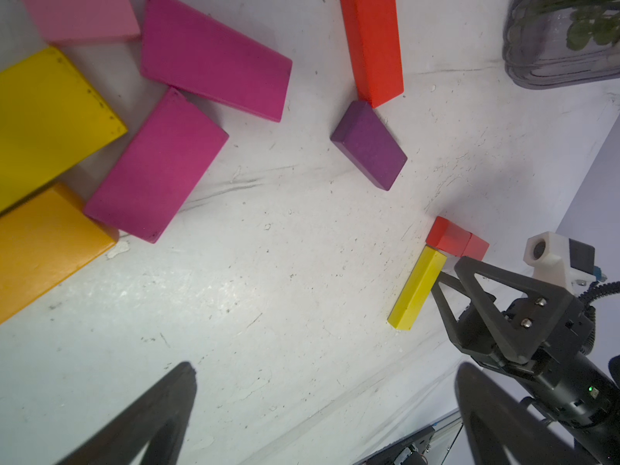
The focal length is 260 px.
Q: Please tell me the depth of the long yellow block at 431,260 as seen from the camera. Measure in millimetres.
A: 272 mm
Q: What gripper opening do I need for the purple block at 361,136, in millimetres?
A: 32 mm
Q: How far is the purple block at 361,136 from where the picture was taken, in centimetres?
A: 16.7 cm
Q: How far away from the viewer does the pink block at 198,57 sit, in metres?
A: 0.107 m
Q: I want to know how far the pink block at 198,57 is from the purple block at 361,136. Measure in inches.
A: 3.8 in
